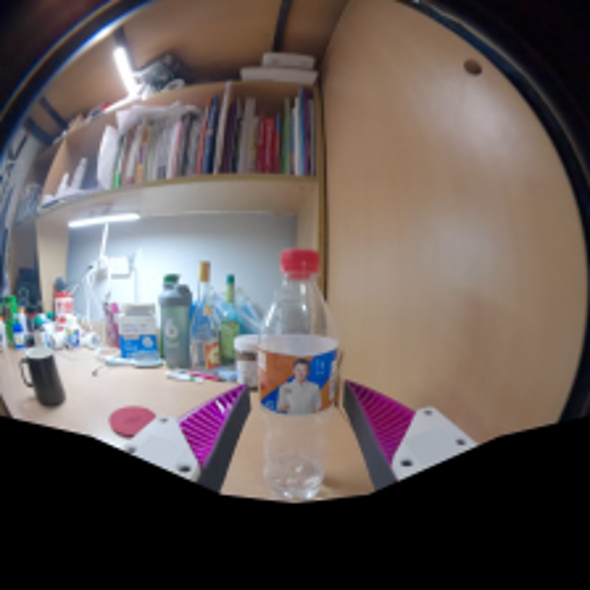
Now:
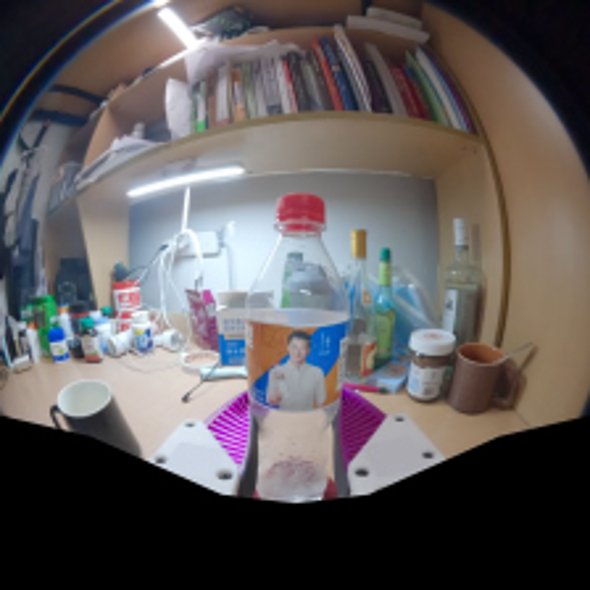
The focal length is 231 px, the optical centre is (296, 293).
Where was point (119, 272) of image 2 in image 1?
[59, 284]
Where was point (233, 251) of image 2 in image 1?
[138, 273]
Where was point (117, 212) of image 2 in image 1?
[61, 234]
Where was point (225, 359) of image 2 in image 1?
[124, 353]
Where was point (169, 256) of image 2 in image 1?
[93, 276]
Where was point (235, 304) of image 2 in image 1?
[131, 313]
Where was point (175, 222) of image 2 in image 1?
[100, 246]
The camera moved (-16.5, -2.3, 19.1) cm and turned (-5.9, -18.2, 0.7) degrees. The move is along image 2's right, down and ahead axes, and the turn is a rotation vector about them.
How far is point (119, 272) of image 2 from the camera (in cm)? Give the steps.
In image 1: (59, 284)
Lens distortion: too large to triangulate
Depth ≈ 56.7 cm
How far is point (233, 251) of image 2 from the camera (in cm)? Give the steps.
In image 1: (138, 273)
Lens distortion: too large to triangulate
Depth ≈ 72.7 cm
